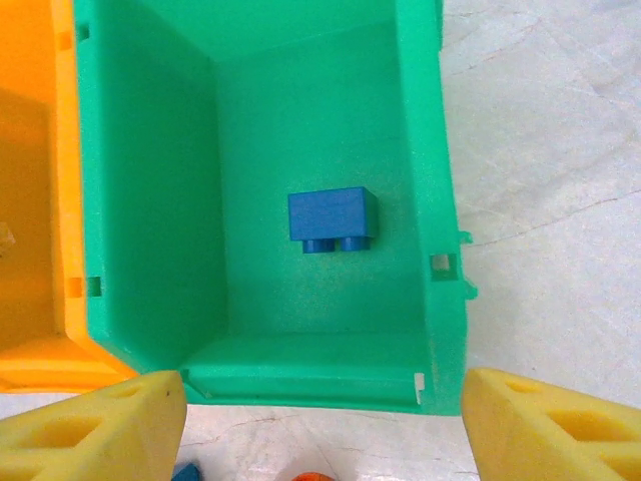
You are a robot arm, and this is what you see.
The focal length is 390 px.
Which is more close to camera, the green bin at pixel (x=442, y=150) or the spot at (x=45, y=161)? the green bin at pixel (x=442, y=150)
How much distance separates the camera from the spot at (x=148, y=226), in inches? 5.9 in
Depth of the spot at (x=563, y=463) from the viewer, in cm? 5.7 cm
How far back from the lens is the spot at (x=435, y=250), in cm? 10.0 cm
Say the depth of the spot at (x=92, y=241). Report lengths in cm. 13.2 cm
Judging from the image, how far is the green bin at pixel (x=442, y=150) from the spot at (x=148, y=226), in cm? 10.9 cm
